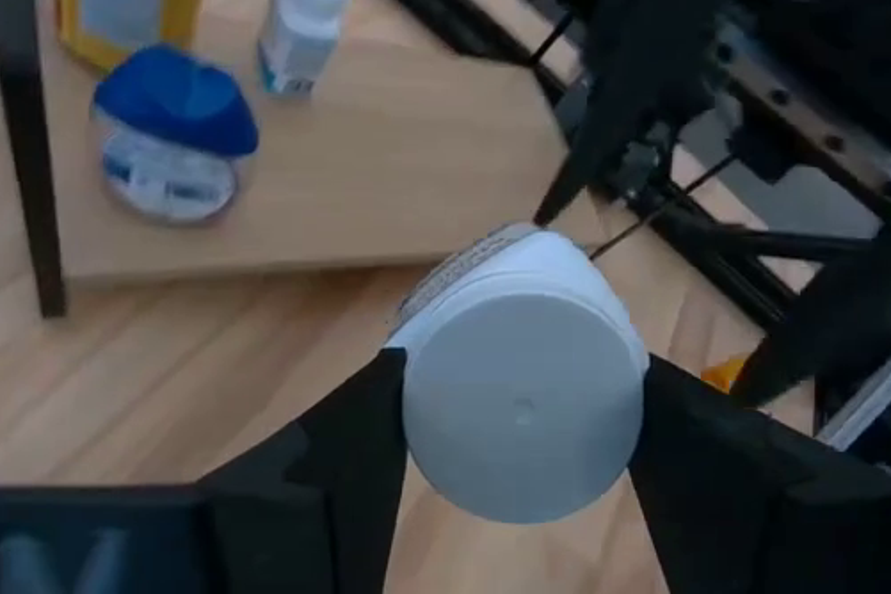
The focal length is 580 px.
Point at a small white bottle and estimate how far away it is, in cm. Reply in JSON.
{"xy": [303, 27], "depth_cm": 34.5}
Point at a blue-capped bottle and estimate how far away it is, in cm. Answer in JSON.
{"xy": [166, 123], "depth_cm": 24.9}
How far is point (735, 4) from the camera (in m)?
0.160
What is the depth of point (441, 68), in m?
0.491
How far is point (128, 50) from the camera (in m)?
0.318
